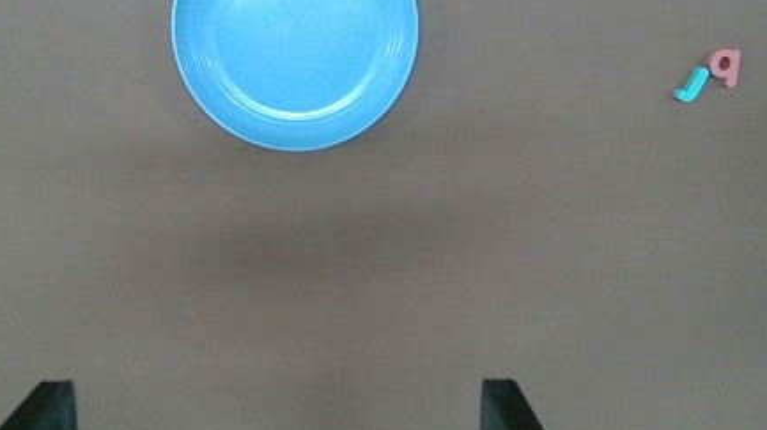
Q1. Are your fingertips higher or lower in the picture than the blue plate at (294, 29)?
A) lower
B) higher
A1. A

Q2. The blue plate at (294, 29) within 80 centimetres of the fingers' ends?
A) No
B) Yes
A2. B

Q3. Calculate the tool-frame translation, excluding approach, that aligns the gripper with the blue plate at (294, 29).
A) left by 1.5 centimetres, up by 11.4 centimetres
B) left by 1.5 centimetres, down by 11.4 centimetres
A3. A

